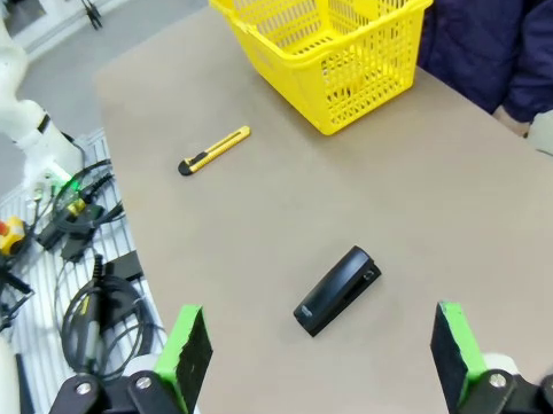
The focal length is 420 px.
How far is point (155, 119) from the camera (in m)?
0.83
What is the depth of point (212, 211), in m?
0.64
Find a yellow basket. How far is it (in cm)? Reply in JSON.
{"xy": [356, 46], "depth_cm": 55.4}
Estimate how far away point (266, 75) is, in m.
0.74
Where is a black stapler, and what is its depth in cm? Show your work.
Position in the image: (356, 271)
Edges: (302, 325), (370, 257)
Apparent size = √((370 − 302)² + (325 − 257)²) = 96 px
Actual size ≈ 11.3 cm
Depth = focal length × actual size / apparent size = 420 × 11.3 / 96 = 49.4 cm
